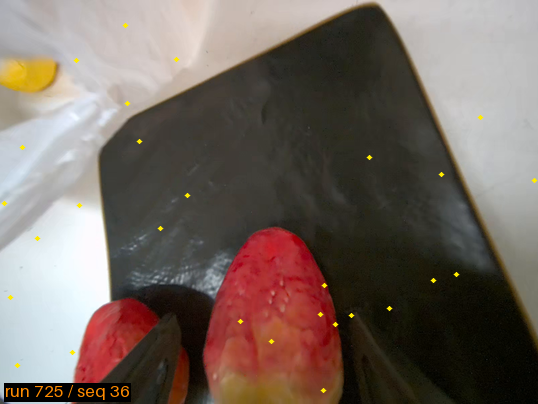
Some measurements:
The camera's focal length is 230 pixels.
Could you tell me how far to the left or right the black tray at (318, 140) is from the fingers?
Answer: In the left-right direction, the black tray at (318, 140) is displaced from the claw by 0.032 m to the right.
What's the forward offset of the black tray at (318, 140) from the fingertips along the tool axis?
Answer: The approach-axis offset between the TCP and the black tray at (318, 140) is 0.062 m.
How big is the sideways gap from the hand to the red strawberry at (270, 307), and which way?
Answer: Centering the tool tip on the red strawberry at (270, 307) calls for a sideways translation of 0.003 m to the right.
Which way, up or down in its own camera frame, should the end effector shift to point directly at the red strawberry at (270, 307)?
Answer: In the wrist camera frame, the gripper points at the red strawberry at (270, 307) by going up.
